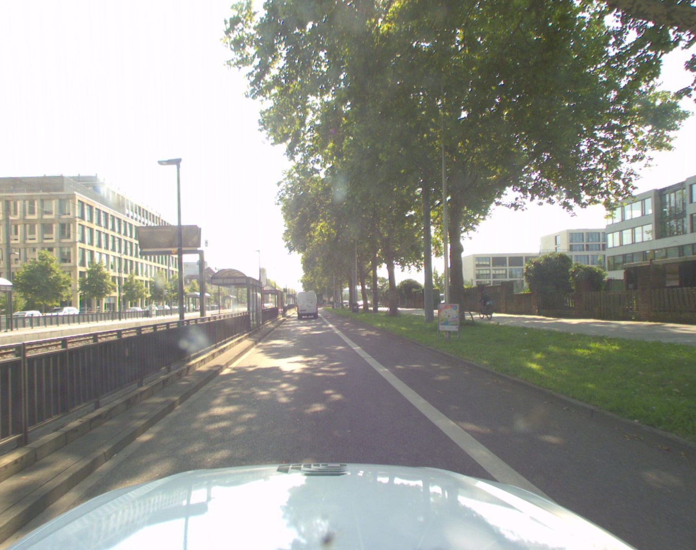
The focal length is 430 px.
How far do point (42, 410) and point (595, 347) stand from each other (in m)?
11.9

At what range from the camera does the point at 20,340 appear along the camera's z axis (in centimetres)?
1822

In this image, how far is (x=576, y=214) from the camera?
21.0 m

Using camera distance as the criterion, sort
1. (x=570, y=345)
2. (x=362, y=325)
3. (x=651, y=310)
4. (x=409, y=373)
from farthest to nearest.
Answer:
1. (x=362, y=325)
2. (x=651, y=310)
3. (x=570, y=345)
4. (x=409, y=373)

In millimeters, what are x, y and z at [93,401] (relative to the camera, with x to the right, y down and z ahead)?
(-3174, 1548, 4918)

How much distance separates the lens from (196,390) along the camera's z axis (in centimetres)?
739

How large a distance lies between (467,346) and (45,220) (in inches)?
2820

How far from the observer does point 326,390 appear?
7.35 metres

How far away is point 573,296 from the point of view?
85.9 ft

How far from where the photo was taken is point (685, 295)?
18837mm

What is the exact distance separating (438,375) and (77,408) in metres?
6.28

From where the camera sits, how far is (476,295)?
40651 mm

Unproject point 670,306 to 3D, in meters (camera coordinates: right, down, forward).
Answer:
(13.52, 1.39, 19.57)

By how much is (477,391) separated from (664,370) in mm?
3250

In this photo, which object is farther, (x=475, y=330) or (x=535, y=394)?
(x=475, y=330)

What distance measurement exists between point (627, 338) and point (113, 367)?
14418 millimetres

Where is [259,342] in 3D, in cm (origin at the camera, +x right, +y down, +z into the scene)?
(-378, 279, 1736)

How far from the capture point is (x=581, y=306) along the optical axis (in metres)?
25.4

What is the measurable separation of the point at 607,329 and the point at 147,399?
1686 centimetres

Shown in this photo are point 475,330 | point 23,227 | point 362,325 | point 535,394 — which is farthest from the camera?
point 23,227

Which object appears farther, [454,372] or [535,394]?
[454,372]

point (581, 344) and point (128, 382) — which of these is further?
point (581, 344)

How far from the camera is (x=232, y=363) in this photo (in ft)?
36.6
